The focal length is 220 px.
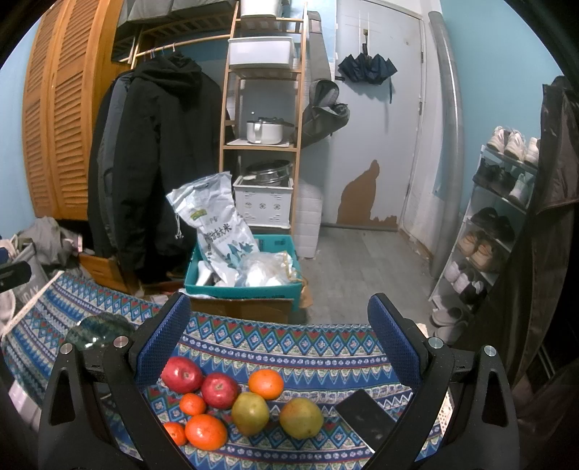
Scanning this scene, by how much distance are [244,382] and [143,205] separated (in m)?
0.589

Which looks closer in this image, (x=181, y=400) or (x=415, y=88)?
(x=181, y=400)

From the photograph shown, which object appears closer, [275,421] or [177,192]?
[275,421]

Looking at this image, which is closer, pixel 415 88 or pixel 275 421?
pixel 275 421

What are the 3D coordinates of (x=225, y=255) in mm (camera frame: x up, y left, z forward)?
(-65, 164, 655)

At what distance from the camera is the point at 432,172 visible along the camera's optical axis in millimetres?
1325

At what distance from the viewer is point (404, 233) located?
168.4 centimetres

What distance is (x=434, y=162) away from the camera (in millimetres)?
1295

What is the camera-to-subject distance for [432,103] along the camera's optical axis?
115.0cm

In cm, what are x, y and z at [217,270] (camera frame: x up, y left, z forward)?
(-11.3, 19.2, 66.5)

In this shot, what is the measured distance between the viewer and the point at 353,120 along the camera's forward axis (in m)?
1.368

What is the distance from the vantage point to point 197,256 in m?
0.735

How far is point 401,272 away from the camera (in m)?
1.268

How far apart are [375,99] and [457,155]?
0.697 m

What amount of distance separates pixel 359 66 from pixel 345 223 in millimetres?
1219

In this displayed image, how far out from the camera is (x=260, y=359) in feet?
1.313

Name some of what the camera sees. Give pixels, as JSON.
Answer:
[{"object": "black phone", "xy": [367, 419]}, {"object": "shoe rack", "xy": [496, 217]}]

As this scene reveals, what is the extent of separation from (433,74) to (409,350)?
6.231 ft
